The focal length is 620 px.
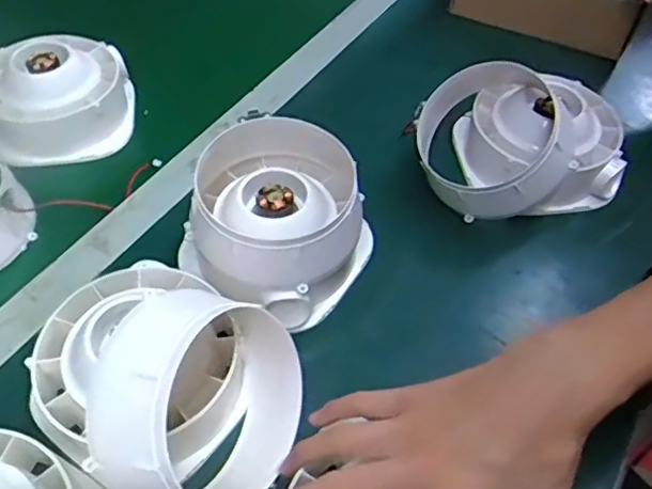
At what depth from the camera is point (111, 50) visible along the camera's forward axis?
61.4 cm

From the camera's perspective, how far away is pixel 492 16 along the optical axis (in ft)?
2.37

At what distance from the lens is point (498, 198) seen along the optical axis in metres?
0.50

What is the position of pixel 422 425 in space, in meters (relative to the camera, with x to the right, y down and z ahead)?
(0.051, 0.095, 0.327)

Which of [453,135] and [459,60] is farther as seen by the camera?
[459,60]

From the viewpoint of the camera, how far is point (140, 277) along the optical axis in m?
0.44

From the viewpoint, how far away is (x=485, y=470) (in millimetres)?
310

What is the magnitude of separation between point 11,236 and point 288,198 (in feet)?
0.76

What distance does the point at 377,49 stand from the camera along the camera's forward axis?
682 millimetres

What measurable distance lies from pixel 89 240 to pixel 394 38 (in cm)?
39.4

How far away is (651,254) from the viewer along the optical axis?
54.6 cm

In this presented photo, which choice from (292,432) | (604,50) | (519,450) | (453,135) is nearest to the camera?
(519,450)

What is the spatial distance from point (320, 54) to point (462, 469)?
0.49 m

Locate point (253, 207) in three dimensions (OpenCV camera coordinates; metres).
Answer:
(-0.053, -0.027, 0.462)

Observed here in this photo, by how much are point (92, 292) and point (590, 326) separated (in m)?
0.32

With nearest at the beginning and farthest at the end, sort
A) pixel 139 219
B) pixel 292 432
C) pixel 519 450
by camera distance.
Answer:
1. pixel 519 450
2. pixel 292 432
3. pixel 139 219

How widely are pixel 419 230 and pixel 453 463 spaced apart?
0.26m

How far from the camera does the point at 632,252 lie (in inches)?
21.47

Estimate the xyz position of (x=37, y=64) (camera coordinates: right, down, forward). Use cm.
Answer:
(-26.2, -16.4, 56.7)

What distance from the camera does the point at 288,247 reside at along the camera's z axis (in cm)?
41.2

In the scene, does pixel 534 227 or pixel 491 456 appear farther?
pixel 534 227

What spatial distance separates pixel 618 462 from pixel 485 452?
143 millimetres
